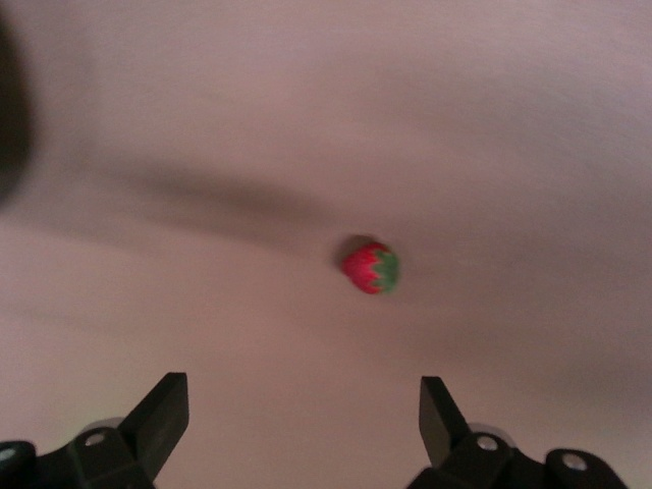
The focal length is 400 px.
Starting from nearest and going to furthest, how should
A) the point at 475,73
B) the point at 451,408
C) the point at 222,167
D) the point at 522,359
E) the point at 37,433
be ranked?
1. the point at 451,408
2. the point at 475,73
3. the point at 222,167
4. the point at 522,359
5. the point at 37,433

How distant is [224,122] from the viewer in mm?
211

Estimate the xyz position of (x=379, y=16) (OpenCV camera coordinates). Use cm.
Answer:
(2.4, -11.0, 18.5)

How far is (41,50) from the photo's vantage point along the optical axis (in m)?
0.19

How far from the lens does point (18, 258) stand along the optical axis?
0.26m

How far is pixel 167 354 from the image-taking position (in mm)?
301

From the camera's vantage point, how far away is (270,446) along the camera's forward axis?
361 millimetres

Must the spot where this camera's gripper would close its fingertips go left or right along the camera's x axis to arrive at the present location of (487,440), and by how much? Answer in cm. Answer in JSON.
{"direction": "right", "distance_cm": 5.2}

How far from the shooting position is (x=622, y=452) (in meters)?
0.36

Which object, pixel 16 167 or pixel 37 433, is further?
pixel 37 433

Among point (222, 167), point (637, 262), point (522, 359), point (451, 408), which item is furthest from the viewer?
point (522, 359)

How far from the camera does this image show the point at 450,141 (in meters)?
0.21

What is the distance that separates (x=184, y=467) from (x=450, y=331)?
29.0 centimetres

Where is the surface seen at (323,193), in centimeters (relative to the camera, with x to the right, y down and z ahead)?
(-0.3, -3.3, 23.2)

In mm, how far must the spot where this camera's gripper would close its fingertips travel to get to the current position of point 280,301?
114

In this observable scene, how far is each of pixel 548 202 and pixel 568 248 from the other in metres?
0.04

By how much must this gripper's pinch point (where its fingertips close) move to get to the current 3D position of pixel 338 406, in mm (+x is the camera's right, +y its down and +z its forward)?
(18, 70, 165)

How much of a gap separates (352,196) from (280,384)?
0.17 m

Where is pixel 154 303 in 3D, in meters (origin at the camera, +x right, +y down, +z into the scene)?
(-0.122, 0.038, 0.275)

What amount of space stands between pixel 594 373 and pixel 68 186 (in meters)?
0.39

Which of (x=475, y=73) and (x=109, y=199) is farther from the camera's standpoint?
(x=109, y=199)

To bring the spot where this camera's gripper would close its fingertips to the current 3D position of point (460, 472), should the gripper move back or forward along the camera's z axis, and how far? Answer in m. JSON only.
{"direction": "back", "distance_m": 0.075}

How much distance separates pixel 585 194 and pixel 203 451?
374mm

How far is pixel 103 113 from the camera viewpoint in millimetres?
209

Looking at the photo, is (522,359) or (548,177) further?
(522,359)

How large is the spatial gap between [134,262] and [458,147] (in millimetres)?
213

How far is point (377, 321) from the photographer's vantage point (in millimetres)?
282
